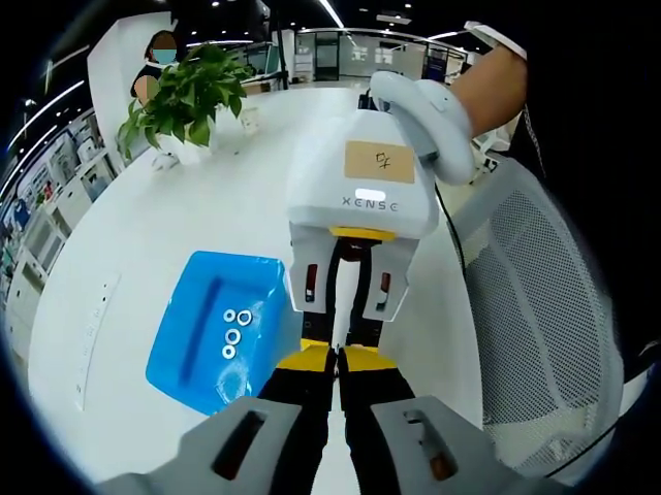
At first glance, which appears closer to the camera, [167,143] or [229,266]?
[229,266]

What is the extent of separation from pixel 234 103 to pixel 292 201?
0.561m

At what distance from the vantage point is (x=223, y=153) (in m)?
0.525

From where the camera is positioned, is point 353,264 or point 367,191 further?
point 353,264

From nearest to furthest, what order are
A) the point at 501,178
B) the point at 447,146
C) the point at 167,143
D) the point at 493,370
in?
1. the point at 447,146
2. the point at 493,370
3. the point at 501,178
4. the point at 167,143

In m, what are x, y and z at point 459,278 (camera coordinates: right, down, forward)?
(0.171, 0.041, 0.264)

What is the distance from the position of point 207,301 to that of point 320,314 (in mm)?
176

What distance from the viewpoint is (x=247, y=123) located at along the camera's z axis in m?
0.581

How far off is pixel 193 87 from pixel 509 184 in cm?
60.1

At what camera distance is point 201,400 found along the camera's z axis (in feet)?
0.464

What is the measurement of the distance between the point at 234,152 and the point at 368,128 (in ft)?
1.910

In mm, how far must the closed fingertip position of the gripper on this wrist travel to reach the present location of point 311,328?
38

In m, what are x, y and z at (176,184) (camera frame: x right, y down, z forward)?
(-0.408, -0.167, 0.434)

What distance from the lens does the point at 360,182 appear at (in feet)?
0.230

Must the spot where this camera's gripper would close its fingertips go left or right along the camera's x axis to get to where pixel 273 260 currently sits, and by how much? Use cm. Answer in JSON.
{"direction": "left", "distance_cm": 6.7}

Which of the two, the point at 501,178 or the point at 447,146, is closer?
the point at 447,146

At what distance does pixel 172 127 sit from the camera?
0.327 m

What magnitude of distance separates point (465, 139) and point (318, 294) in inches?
4.91

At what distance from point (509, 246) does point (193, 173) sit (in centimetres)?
68.4

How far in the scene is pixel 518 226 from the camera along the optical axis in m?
0.223

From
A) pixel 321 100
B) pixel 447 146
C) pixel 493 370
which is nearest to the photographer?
pixel 447 146

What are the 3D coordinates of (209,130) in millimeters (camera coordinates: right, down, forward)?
(-298, -282, 399)

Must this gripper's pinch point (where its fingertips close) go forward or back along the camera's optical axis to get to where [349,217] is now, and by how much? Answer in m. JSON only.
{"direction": "back", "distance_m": 0.041}

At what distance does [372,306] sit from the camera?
0.145 m

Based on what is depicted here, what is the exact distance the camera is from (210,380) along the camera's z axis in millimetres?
175

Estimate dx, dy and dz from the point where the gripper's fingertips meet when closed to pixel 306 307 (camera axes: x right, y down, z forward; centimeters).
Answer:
(-2.3, -1.8, 3.2)

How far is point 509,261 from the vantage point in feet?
0.774
